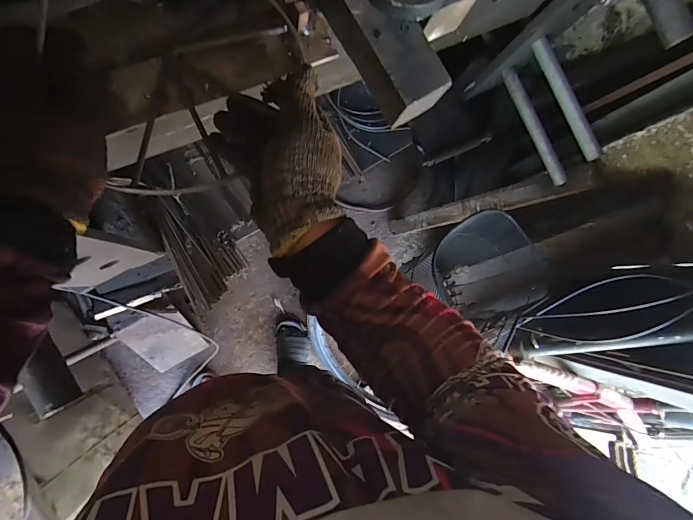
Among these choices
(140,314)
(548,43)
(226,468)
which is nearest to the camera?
(226,468)

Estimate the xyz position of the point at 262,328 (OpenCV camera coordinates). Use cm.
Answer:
(-27.6, 22.3, 127.5)

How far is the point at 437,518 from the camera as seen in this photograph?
13.2 cm

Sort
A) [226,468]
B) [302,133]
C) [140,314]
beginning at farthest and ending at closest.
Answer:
[140,314]
[302,133]
[226,468]

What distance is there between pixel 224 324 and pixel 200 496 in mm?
1061

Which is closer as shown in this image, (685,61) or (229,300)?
(685,61)

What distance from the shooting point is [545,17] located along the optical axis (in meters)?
0.577

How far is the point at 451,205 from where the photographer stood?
113.9cm

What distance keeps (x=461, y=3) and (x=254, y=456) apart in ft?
1.336

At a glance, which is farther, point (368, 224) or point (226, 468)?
point (368, 224)

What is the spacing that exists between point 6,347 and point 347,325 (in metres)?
0.234

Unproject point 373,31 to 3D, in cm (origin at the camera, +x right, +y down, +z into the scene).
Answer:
(2.2, -19.0, 32.1)

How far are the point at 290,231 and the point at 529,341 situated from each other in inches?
24.56

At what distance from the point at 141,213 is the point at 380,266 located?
679 millimetres

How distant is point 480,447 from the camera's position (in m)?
0.230

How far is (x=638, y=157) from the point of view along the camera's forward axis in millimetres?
786

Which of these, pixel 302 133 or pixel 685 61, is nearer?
pixel 302 133

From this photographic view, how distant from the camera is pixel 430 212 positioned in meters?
1.191

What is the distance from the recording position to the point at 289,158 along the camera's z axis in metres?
0.291

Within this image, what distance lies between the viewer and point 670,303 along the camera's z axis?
1.694 ft

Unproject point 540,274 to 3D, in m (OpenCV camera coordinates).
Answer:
(0.479, 0.035, 0.955)

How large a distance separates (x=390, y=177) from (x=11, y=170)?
1125mm

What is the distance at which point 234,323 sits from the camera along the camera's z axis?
126.3 centimetres
